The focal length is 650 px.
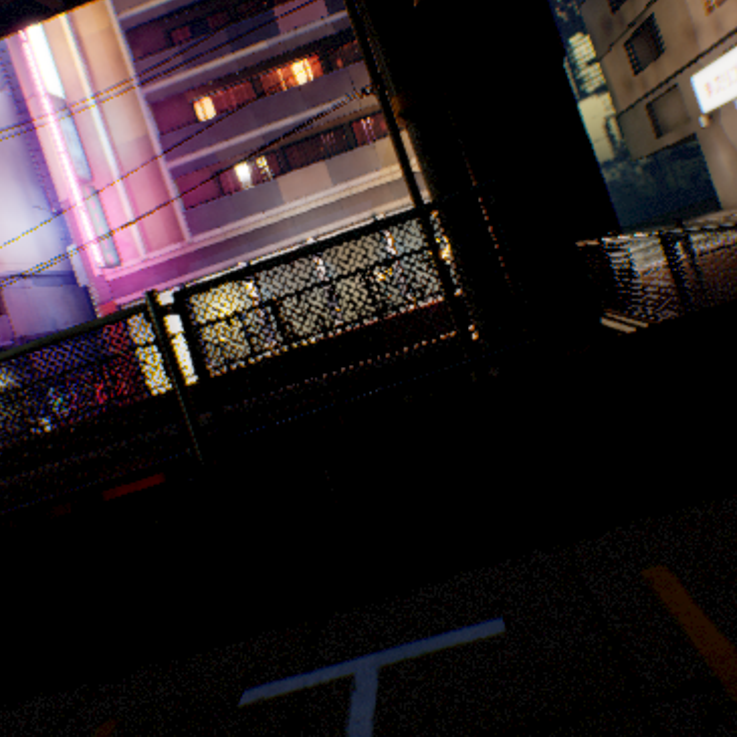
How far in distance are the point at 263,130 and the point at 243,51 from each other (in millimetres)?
3210

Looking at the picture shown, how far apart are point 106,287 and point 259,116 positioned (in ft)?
30.6

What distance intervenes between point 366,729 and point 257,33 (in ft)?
83.8

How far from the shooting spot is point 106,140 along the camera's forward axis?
24.5 meters

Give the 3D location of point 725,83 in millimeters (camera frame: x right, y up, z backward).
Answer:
(12171, 9817, -21153)

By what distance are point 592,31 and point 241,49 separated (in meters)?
18.3

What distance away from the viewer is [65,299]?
3105cm

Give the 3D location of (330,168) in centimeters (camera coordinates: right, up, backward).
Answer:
(-154, 789, -2419)

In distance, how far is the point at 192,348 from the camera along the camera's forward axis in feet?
14.8

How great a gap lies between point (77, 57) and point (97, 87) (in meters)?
1.37

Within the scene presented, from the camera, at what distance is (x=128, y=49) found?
2386cm

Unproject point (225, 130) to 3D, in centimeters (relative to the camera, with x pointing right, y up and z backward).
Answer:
(-572, 951, -2423)

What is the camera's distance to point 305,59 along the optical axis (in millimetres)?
24955

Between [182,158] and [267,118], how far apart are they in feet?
12.4

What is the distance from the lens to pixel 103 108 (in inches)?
967

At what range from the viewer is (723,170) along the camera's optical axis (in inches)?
949

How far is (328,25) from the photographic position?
915 inches

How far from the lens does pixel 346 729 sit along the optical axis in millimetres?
3100
